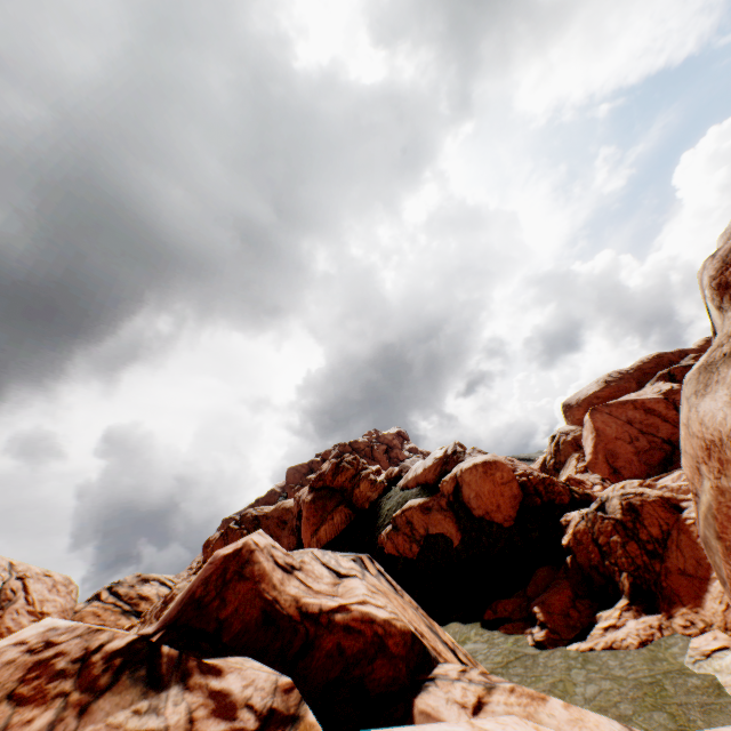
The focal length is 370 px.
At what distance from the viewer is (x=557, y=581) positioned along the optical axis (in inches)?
821

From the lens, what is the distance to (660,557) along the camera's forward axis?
59.7 ft

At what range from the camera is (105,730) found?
19.7ft

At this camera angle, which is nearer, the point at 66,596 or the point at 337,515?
the point at 337,515

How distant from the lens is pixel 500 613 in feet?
71.2

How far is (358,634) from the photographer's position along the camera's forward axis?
9812mm

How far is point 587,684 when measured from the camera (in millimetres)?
13875

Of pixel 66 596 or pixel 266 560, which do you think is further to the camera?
pixel 66 596

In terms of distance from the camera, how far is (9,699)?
6250 mm

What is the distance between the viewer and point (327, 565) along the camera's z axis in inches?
537

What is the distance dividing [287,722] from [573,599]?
18.9m

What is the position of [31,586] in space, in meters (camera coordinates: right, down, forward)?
(-55.13, 36.47, 60.31)

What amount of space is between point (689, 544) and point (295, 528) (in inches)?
1922

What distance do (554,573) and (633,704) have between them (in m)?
10.4

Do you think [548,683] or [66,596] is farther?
[66,596]

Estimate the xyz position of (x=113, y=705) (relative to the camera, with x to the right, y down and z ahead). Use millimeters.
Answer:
(-4393, 5927, 6375)

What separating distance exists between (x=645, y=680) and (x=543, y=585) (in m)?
8.89

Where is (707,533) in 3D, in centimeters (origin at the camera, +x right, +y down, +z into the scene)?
(654, 322, 698)

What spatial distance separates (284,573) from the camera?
1123 centimetres

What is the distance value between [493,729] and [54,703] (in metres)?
7.19

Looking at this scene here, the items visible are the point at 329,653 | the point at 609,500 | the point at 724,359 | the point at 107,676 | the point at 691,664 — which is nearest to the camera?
the point at 107,676

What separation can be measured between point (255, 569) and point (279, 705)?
12.6 ft

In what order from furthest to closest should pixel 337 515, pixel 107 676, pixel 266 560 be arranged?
pixel 337 515, pixel 266 560, pixel 107 676
